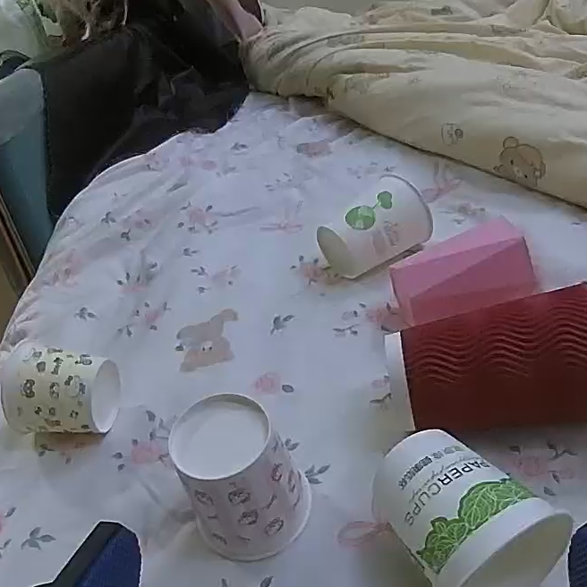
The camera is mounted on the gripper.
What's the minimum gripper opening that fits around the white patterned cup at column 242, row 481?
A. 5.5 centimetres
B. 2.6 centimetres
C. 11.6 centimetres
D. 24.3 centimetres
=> A
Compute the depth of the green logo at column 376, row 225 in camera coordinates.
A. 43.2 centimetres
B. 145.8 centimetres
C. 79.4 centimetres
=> A
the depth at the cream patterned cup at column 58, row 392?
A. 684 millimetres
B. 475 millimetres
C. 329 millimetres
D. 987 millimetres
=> C
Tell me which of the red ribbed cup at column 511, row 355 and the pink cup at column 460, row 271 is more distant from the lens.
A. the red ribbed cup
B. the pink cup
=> B
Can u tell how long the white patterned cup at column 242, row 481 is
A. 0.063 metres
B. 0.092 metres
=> B
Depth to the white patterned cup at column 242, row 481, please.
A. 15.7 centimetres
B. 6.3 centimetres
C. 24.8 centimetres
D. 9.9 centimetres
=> C
